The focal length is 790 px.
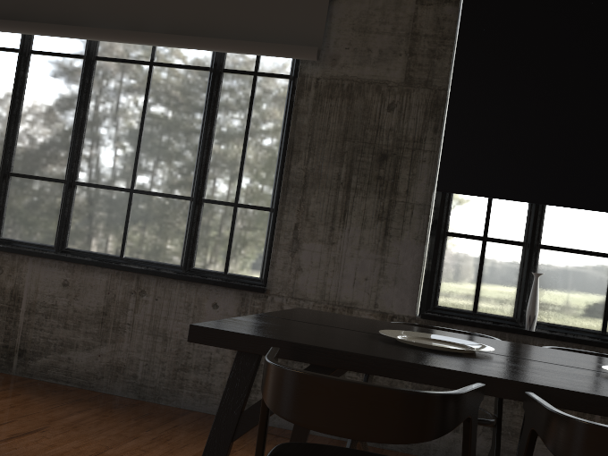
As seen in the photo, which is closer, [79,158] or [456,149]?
[456,149]

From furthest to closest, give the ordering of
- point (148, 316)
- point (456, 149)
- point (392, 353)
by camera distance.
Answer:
1. point (148, 316)
2. point (456, 149)
3. point (392, 353)

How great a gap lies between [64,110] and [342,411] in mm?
4970

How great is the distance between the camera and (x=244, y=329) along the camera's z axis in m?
3.17

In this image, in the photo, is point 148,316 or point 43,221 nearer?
point 148,316

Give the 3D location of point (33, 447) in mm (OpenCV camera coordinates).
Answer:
(-1542, 1253, 4618)

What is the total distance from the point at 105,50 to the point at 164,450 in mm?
3343

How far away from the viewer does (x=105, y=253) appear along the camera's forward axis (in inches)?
254

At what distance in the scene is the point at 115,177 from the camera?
6.46 metres

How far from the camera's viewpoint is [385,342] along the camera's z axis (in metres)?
3.43

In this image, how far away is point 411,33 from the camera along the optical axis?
5.80 m

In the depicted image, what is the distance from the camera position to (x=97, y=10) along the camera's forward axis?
6.43 metres

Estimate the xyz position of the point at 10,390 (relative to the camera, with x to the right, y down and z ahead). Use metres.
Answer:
(-2.15, 1.19, 5.94)

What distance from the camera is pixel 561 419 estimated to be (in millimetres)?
2283

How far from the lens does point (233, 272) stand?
6158 mm

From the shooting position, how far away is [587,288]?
5.47m

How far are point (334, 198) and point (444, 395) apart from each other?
142 inches

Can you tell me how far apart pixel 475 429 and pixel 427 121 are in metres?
3.45

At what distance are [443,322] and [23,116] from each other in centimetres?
385

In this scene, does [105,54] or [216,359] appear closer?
[216,359]

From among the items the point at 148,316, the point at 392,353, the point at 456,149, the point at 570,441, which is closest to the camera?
the point at 570,441

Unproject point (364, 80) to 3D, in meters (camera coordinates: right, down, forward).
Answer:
(0.45, -1.09, 5.87)

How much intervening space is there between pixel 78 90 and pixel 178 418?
2802 mm
